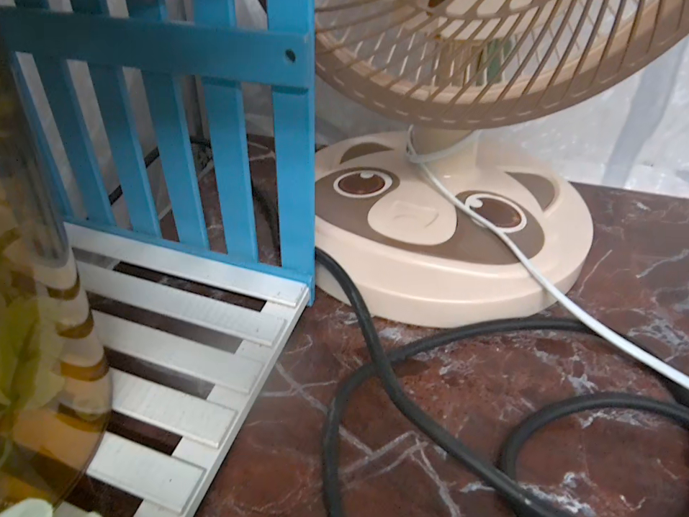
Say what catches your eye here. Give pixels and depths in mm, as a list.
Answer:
- beige desk fan [489, 14]: 245 mm

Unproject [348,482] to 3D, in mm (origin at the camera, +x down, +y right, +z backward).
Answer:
(97, 1, -215)

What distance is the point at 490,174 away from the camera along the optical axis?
380 mm

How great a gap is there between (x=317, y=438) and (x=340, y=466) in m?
0.018

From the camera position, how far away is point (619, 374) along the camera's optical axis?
0.274m

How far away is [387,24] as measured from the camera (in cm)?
24.7

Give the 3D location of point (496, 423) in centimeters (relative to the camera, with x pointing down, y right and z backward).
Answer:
(7.8, 7.4, -24.4)

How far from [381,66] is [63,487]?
0.232 metres

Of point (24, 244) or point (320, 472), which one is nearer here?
point (24, 244)

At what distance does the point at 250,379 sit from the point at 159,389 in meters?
0.045

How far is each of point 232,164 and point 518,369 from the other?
0.189 meters

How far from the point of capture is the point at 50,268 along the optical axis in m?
0.177

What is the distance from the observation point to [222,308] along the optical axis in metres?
0.272

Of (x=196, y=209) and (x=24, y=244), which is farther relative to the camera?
(x=196, y=209)

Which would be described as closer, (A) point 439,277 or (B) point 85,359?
(B) point 85,359

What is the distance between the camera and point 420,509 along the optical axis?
208 mm

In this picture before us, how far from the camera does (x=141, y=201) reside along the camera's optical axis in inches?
11.86

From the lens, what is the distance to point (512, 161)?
407 mm
